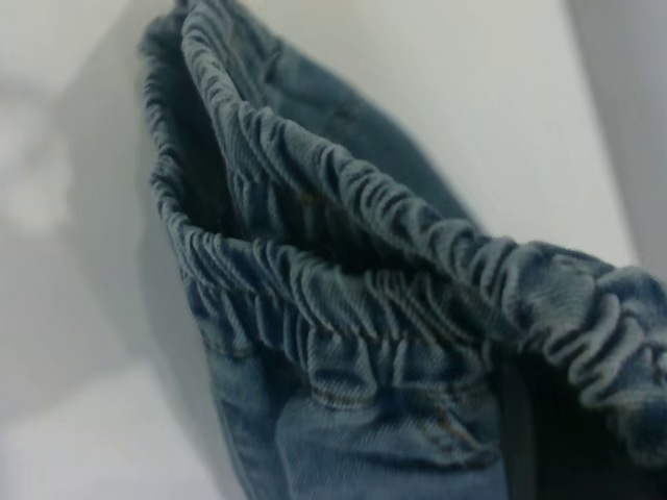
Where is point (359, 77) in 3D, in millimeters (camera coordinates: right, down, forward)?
(9, -88, 312)

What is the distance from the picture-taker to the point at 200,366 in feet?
0.88

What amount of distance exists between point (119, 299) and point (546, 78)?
29.7 centimetres

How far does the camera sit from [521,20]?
38.9 cm

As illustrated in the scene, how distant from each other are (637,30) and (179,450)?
431 mm

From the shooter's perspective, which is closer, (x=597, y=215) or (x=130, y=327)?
(x=130, y=327)

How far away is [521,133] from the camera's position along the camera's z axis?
1.285 ft

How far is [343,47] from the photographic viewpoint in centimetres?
30.6

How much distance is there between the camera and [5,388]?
8.74 inches

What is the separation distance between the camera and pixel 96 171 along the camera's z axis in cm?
23.8

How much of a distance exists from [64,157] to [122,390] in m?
0.09

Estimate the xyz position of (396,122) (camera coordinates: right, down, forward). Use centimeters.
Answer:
(2.9, -7.0, 32.9)

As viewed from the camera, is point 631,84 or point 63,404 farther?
point 631,84

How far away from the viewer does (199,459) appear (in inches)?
10.56

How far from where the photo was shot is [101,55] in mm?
238

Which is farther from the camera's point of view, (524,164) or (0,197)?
(524,164)

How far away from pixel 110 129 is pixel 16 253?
2.22 inches

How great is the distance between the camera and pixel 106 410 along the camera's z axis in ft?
0.80

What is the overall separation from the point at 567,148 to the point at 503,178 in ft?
0.23

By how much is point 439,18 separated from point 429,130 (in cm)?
6.0

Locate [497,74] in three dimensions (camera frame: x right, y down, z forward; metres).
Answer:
(0.092, -0.107, 0.376)
